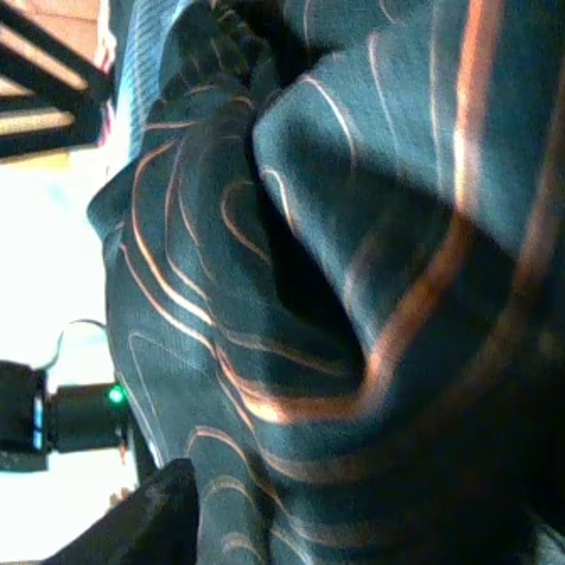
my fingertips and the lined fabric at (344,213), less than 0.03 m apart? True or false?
false
